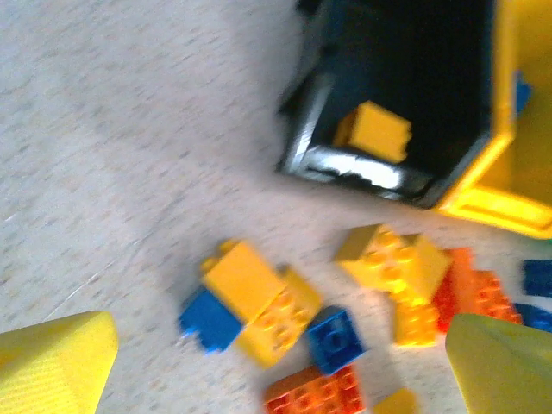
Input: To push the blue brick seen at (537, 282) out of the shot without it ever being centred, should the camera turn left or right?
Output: Left
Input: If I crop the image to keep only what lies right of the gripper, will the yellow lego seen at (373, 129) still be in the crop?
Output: Yes
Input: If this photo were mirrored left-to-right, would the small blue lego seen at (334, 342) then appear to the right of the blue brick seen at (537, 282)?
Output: Yes
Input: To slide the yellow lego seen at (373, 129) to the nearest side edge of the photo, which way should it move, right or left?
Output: Right
